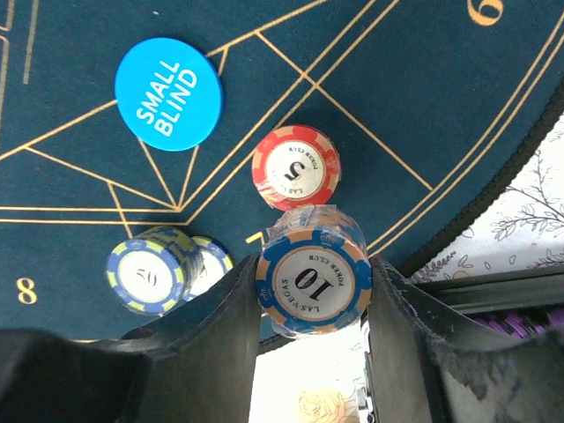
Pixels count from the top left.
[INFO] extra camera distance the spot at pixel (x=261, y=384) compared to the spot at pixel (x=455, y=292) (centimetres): 6.2
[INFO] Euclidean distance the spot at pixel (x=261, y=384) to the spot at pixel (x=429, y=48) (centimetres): 20.8
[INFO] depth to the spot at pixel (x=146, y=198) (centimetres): 20.5
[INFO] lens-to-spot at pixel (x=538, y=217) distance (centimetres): 17.9
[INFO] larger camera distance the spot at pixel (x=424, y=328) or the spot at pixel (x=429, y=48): spot at pixel (x=429, y=48)
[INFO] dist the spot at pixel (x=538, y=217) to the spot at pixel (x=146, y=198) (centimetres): 20.0
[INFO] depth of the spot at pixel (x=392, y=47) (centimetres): 16.3
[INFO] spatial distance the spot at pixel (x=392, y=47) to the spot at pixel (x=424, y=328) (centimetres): 13.2
